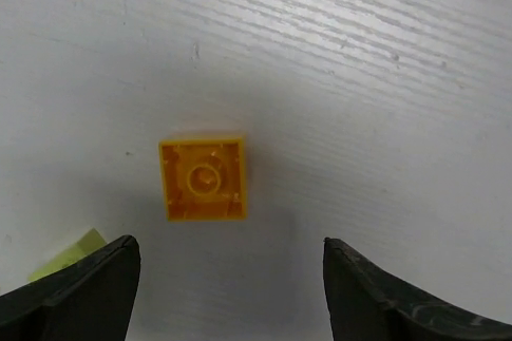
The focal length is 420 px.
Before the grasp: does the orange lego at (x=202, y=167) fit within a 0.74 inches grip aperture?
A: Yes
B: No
B
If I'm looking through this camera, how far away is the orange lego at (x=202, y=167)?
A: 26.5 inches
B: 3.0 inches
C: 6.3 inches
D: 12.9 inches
C
